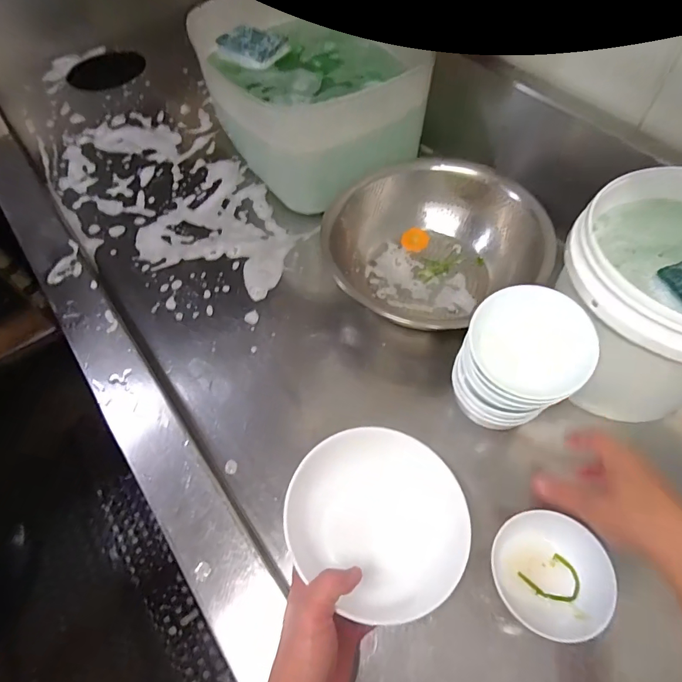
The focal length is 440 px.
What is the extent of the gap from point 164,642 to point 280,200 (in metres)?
1.146

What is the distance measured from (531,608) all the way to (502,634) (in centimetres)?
3.7

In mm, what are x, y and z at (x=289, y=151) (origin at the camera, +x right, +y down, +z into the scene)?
(-81, -294, 687)

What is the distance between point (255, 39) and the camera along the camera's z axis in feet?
2.450

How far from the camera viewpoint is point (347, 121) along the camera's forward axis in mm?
656

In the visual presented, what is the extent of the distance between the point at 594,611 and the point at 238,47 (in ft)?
2.987

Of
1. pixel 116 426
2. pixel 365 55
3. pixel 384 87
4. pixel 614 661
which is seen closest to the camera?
pixel 614 661

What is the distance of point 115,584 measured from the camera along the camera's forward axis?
121.2cm

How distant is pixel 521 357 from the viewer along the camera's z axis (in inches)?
16.67

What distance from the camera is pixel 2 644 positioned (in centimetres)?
114.1

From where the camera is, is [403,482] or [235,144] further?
[235,144]

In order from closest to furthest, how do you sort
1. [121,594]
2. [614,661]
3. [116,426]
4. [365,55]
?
[614,661] < [116,426] < [365,55] < [121,594]

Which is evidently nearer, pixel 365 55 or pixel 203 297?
pixel 203 297

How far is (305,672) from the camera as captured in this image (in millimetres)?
340

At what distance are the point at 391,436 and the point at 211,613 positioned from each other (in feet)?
0.798

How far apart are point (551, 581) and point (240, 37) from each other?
89.6 cm

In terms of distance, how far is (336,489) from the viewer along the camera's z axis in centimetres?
46.5

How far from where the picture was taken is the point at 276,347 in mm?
603

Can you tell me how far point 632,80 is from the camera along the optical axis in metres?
0.540

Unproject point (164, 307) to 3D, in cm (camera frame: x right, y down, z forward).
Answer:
(-25.9, -4.9, 64.7)

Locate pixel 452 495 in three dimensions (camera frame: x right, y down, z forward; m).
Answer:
(0.110, 0.153, 0.437)

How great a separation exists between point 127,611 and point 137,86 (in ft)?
4.248

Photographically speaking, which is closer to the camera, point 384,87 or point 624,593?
point 624,593
